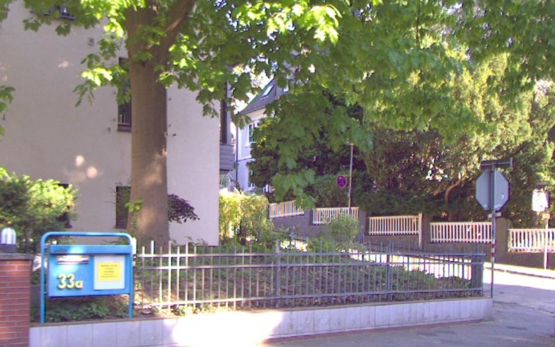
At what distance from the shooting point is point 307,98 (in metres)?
10.3

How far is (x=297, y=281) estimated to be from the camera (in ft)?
33.3

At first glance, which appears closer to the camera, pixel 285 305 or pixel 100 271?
pixel 100 271

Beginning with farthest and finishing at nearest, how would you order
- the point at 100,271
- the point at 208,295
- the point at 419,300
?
the point at 419,300, the point at 208,295, the point at 100,271

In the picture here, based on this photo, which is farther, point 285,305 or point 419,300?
point 419,300

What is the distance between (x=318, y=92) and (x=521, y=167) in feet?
53.3

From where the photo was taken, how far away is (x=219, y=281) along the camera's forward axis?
29.9ft

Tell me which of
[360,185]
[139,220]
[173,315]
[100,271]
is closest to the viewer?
[100,271]

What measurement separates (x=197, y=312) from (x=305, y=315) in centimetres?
179

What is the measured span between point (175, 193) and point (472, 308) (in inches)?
329

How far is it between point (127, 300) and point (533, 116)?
23128 millimetres

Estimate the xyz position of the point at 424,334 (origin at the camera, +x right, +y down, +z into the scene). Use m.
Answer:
(2.09, 2.23, 9.08)

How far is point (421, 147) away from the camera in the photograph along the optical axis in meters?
26.9

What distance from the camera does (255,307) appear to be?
835 centimetres

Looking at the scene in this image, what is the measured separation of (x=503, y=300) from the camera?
14015mm

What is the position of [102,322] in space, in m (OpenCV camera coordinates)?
(-2.04, 1.67, 6.98)

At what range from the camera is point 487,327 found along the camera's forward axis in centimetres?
1000

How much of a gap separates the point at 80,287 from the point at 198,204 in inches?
398

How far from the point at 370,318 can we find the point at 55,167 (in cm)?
887

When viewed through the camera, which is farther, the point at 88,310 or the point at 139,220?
the point at 139,220

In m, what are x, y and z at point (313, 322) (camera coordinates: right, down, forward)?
(0.51, 2.08, 9.01)

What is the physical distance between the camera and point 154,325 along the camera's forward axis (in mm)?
7369

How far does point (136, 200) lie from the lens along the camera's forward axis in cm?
980
